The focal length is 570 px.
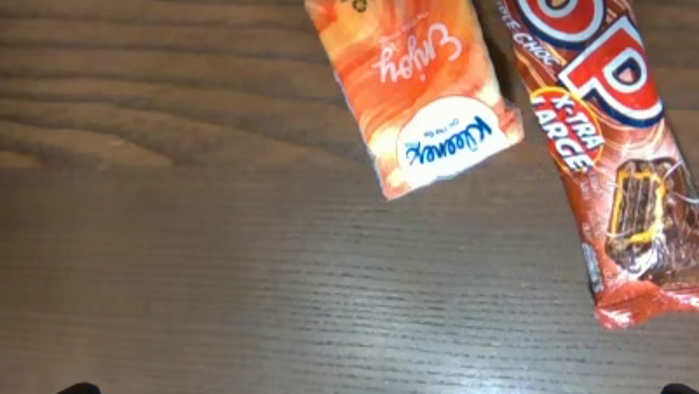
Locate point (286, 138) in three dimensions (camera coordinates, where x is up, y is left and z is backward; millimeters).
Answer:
(23, 24, -226)

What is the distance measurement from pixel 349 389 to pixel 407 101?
0.415 feet

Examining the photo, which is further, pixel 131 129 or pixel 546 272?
pixel 131 129

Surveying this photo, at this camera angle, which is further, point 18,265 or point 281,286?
point 18,265

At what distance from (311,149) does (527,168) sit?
0.274 feet

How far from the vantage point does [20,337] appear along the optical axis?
0.867 ft

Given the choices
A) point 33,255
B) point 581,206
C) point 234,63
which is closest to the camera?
point 581,206

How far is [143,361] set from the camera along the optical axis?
25.5 cm

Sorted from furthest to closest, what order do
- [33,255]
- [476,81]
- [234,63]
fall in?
[33,255] > [234,63] > [476,81]

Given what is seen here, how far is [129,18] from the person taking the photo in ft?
0.754

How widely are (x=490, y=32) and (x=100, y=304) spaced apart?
0.200 meters

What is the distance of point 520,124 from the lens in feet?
0.599

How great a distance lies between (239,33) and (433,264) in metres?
0.117

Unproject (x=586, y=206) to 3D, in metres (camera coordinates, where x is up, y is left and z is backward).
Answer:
(-0.003, -0.084, -0.196)

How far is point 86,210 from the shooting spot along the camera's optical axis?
247 mm

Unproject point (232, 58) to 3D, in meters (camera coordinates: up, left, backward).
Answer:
(0.054, 0.045, -0.225)

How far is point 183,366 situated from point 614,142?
198 millimetres

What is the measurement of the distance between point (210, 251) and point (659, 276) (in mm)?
174

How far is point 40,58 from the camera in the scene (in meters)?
0.239

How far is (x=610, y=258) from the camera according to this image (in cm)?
19.4

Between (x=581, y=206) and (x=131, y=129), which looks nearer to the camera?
(x=581, y=206)

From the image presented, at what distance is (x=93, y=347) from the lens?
0.258 metres

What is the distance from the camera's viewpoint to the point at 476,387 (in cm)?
22.9
